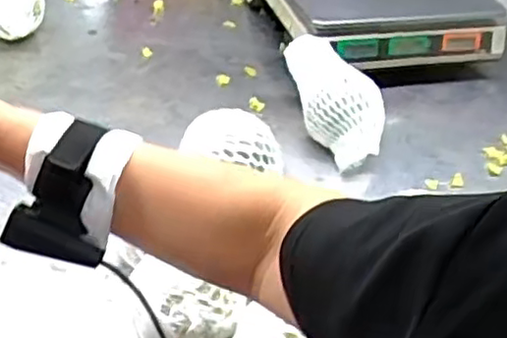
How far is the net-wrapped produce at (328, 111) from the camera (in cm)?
89.9
